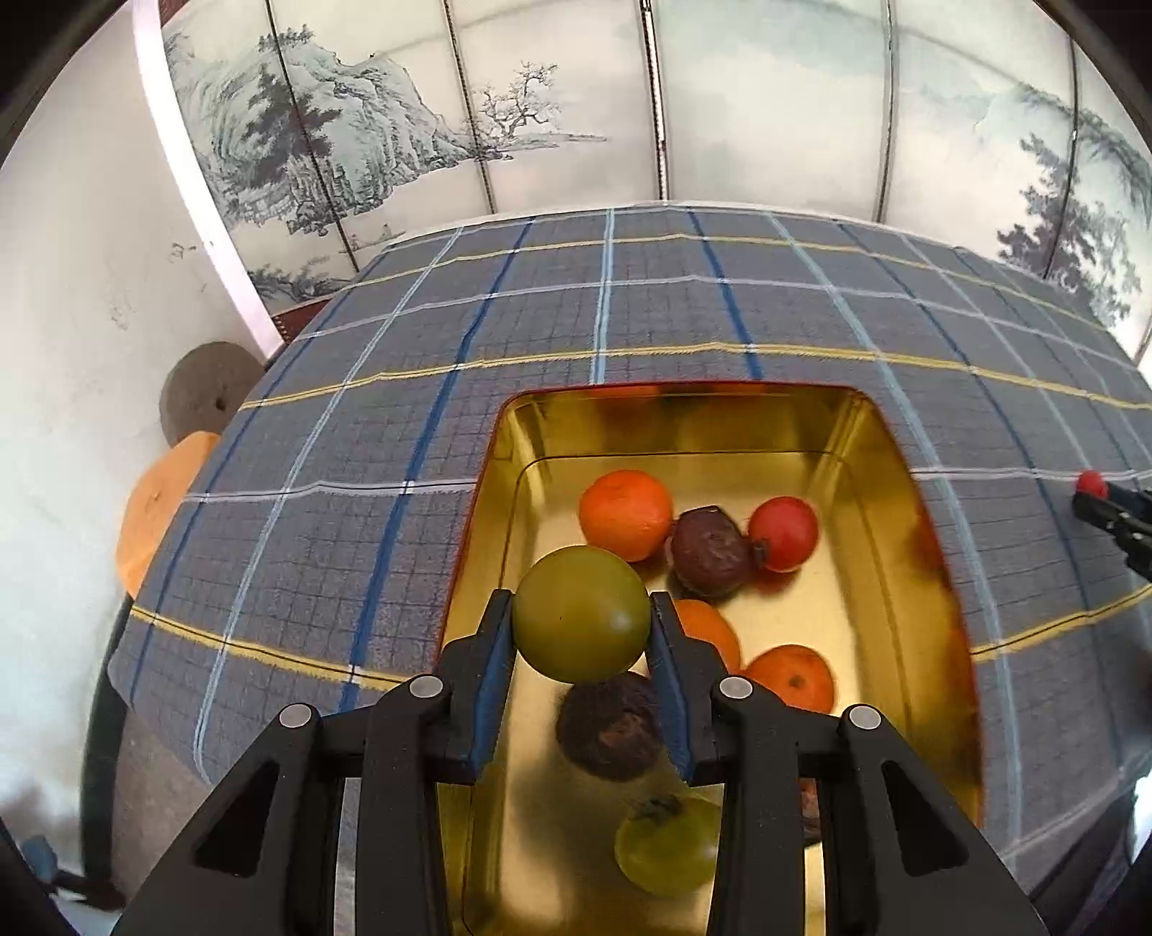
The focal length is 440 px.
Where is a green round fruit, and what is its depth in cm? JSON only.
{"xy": [580, 614], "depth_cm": 9.5}
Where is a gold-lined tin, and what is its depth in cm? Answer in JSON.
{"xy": [886, 461], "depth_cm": 16.0}
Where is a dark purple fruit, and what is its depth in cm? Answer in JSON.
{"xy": [710, 551], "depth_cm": 16.3}
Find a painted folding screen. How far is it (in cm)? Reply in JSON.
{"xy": [577, 109], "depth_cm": 68.1}
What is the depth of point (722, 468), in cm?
21.5
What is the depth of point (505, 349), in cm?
30.8
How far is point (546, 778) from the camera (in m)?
0.14
